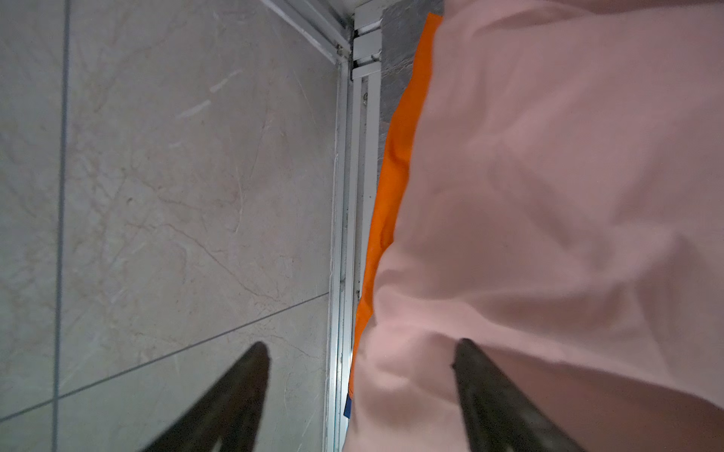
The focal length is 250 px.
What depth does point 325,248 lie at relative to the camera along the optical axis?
12.07 inches

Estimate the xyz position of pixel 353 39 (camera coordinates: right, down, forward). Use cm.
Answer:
(-0.8, -17.4, 26.7)

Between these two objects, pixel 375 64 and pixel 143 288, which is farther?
pixel 375 64

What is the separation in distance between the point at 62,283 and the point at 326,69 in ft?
0.89

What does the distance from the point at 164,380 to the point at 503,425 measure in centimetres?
20.6

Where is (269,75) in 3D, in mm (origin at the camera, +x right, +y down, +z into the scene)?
(-83, -118, 227)

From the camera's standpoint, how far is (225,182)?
0.20 m

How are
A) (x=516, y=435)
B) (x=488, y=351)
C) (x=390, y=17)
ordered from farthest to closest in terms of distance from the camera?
(x=390, y=17) > (x=488, y=351) > (x=516, y=435)

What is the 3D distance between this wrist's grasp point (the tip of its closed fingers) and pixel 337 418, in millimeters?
282

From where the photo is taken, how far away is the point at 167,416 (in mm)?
174

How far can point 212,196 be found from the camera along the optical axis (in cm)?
19.1

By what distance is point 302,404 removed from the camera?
0.939 feet

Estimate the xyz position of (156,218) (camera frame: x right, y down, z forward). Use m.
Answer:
(-0.132, 0.002, 0.162)

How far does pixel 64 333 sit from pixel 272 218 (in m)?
0.14

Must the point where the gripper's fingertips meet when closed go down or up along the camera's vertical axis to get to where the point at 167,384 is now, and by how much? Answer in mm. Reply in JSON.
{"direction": "down", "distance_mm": 57}

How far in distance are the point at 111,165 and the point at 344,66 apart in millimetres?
231

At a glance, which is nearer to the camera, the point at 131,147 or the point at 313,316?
the point at 131,147

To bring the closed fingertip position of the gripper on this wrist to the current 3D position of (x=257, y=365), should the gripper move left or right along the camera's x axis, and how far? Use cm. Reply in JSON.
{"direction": "left", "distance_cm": 3.5}

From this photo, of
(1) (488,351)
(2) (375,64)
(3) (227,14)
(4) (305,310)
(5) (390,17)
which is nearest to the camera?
(1) (488,351)

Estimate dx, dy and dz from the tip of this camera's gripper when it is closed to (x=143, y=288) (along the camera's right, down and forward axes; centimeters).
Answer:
(-13.6, -0.8, 6.5)

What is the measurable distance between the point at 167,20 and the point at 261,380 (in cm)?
20.6

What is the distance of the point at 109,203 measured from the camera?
144mm

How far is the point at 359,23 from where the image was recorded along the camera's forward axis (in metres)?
0.26

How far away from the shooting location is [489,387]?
3.12 inches

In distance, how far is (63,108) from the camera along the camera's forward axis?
12.7cm

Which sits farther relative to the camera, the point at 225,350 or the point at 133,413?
the point at 225,350

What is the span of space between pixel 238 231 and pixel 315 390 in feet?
0.69
